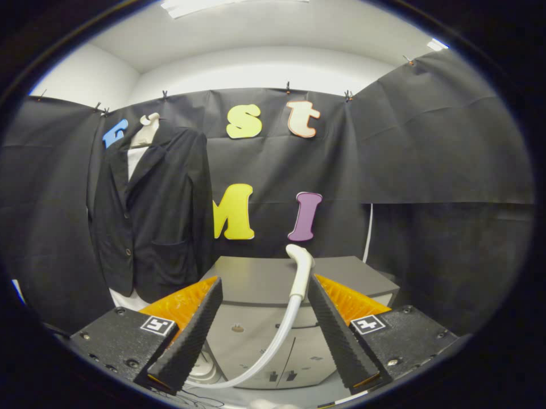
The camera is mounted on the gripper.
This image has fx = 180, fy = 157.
camera range to the black booth wall @ (409, 153) (centimeters) ... 56.0
d(the grey cabinet @ (261, 278), the dark jacket @ (153, 210)) (centimeters) ... 38.0
nearest to cam (pixel (315, 182)|the grey cabinet @ (261, 278)) ... grey cabinet @ (261, 278)
farther of pixel (210, 111) and the dark jacket @ (153, 210) ... pixel (210, 111)
the white garment @ (136, 162) depth (from camera) (centimeters) ... 44.5
depth of pixel (305, 341) (centimeters) ... 35.4
pixel (331, 178) camera distance (centimeters) ... 96.4
depth of pixel (230, 233) (centimeters) ... 94.0
